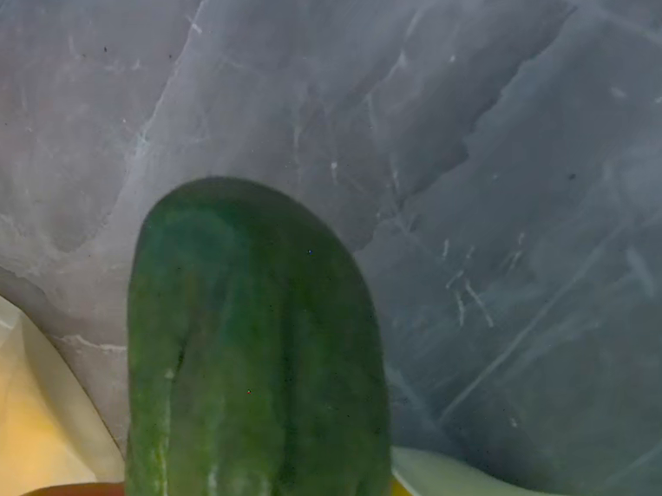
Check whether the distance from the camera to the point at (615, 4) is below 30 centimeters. yes
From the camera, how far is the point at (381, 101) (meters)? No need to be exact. 0.16 meters
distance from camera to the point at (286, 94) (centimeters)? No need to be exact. 17 centimeters
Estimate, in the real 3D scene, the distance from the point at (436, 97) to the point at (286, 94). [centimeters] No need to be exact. 4 centimeters
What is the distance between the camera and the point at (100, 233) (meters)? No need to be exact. 0.23 meters
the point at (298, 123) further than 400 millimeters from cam no
